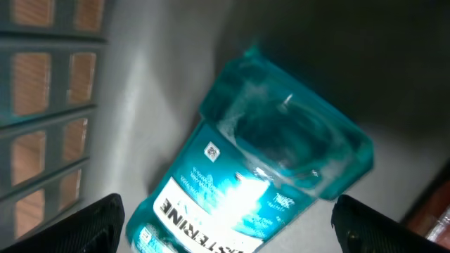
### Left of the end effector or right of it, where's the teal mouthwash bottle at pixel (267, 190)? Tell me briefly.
My answer: right.

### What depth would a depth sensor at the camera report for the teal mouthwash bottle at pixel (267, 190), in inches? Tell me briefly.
Maybe 4in.

